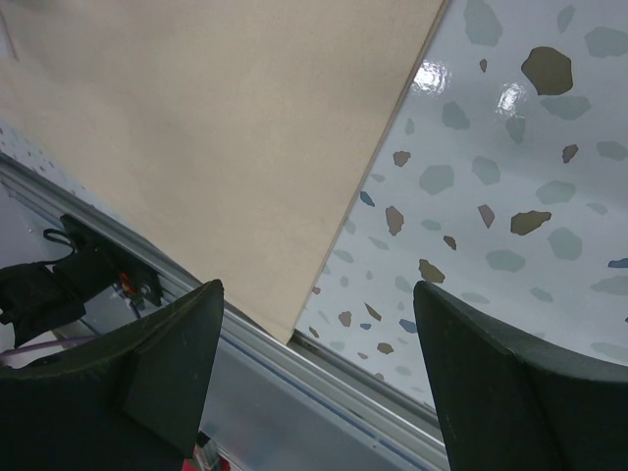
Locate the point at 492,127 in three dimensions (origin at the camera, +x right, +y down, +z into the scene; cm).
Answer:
(7.8, -5.3, 17.6)

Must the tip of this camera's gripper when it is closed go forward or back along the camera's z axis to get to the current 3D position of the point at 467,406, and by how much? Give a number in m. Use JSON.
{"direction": "back", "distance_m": 0.055}

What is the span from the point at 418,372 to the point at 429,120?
20.2 centimetres

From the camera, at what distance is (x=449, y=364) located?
0.11 meters

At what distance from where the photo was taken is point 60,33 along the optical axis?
12.57 inches

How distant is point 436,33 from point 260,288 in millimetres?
265

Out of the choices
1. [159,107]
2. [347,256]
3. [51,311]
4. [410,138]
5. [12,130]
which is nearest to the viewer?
[410,138]

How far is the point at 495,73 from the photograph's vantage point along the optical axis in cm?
16.3

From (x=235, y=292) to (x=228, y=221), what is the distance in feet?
0.32

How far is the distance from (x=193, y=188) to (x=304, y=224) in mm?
117

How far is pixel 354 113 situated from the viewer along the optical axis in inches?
8.22

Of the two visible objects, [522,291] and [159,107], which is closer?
[522,291]

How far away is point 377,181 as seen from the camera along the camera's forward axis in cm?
22.7

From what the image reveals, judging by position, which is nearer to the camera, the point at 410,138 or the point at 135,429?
the point at 135,429

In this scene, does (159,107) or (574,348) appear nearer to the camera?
(574,348)

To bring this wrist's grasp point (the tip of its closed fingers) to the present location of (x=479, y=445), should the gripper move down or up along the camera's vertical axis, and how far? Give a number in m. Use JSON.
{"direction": "down", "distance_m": 0.029}

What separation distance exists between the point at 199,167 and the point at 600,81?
0.868 feet

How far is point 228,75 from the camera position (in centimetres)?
24.3

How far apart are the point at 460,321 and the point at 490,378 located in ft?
0.07

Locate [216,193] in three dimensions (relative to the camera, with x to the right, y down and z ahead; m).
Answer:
(-0.087, -0.040, 0.320)

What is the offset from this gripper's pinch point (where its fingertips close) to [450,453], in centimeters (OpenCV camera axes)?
(3.7, 4.1, -4.3)

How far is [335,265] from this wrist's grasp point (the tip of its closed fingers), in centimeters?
14.1

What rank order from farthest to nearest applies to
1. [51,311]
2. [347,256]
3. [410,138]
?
[51,311]
[347,256]
[410,138]

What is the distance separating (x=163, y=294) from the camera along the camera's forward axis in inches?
20.41

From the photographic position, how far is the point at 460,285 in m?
0.24

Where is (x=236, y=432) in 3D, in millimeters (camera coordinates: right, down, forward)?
(-149, 335, 674)

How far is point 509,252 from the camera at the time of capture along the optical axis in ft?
0.67
